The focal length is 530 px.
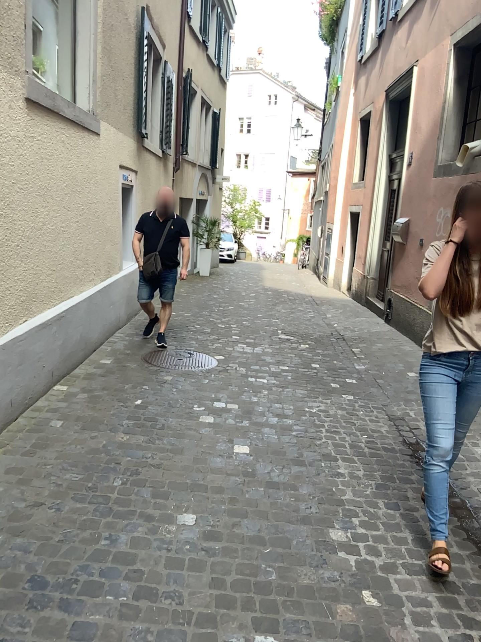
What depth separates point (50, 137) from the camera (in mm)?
3719

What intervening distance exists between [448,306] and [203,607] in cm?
159

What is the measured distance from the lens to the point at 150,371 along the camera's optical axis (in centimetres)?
458

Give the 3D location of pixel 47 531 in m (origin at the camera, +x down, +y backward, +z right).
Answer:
(0.91, -2.24, -0.80)

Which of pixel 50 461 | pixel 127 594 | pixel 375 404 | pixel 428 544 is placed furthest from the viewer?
pixel 375 404

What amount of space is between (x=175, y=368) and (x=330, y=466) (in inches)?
77.9

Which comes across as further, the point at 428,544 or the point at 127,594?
the point at 428,544

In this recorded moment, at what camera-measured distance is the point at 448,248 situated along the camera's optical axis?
7.62ft

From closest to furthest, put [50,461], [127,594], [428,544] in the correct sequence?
[127,594], [428,544], [50,461]

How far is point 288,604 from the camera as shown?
6.51ft

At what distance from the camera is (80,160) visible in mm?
4453

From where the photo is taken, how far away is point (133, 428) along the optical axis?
3.37 meters

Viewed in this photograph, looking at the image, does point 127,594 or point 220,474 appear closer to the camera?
point 127,594

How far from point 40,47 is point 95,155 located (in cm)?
124

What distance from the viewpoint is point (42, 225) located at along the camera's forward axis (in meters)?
3.63

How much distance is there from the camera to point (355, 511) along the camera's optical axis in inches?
105

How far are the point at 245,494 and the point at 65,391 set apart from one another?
174 centimetres

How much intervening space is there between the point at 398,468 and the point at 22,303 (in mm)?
2514

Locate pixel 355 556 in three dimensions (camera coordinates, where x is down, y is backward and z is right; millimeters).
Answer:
(1049, -2309, 503)

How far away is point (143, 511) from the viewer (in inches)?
97.2

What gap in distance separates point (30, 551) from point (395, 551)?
5.08 ft

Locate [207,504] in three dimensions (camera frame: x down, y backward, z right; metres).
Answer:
(0.92, -2.59, -0.15)

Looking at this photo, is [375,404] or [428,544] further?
[375,404]
